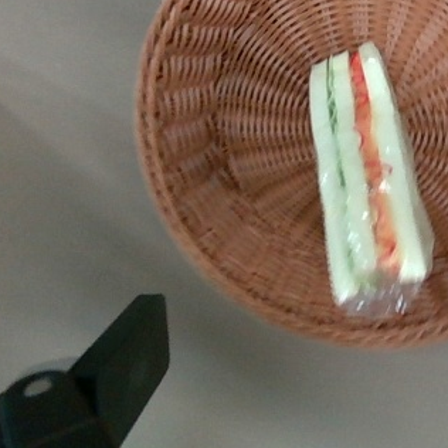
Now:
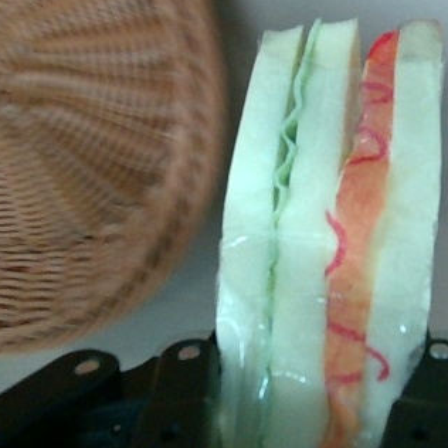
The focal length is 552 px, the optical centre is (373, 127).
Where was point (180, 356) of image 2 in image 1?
on the gripper
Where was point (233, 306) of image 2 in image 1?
moved
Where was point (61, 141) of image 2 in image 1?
[432, 178]
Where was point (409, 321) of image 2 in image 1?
moved
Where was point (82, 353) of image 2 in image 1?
on the gripper
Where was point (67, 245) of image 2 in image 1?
hidden
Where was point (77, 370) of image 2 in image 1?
on the gripper
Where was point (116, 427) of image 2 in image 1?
on the gripper
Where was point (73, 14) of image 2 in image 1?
out of view
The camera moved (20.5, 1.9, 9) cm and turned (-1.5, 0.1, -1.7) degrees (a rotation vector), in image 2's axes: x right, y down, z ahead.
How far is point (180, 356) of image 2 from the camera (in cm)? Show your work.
In image 1: it moves with the camera, so can't triangulate
Depth by eye ≈ 11.4 cm
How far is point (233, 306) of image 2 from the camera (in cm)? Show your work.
In image 1: it moved, so can't triangulate
Depth by eye ≈ 11.5 cm
